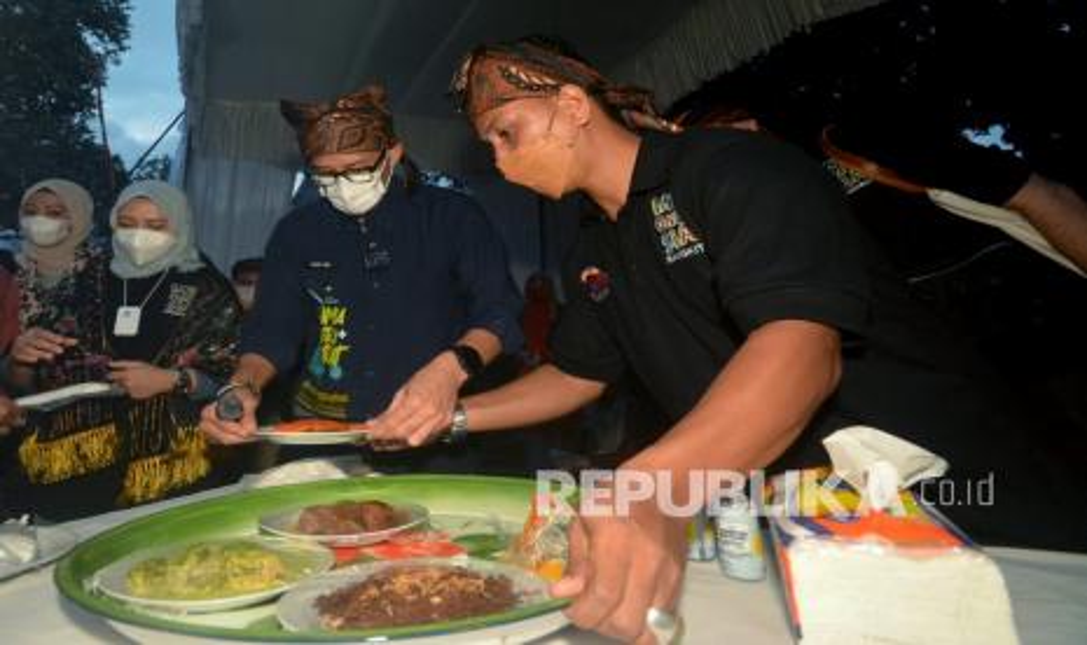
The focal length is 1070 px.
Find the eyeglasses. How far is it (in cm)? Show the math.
Position in the image: (349, 174)
Edges: (314, 181), (384, 162)
Apparent span = sqrt((384 - 314)^2 + (181 - 162)^2) = 73 px
True span: about 13.9 cm
Distance = focal length * true span / apparent span = 1070 * 13.9 / 73 = 203.7 cm
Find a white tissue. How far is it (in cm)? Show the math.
Position in the image: (880, 463)
Edges: (824, 445), (943, 473)
Apparent span = sqrt((943 - 824)^2 + (473 - 445)^2) = 122 px
True span: about 11.5 cm
Distance = focal length * true span / apparent span = 1070 * 11.5 / 122 = 100.9 cm
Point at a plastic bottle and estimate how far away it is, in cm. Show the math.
Position in the image: (739, 541)
Edges: (730, 498), (746, 578)
Apparent span = sqrt((746 - 730)^2 + (578 - 498)^2) = 82 px
True span: about 8.6 cm
Distance = focal length * true span / apparent span = 1070 * 8.6 / 82 = 112.2 cm
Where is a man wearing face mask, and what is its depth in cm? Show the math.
Position in the image: (375, 288)
Edges: (365, 87), (379, 466)
Apparent span = sqrt((379 - 365)^2 + (466 - 87)^2) = 379 px
True span: about 71.8 cm
Distance = focal length * true span / apparent span = 1070 * 71.8 / 379 = 202.7 cm
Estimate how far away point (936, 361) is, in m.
1.311
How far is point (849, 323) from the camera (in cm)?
107.0
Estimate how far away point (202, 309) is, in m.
2.404
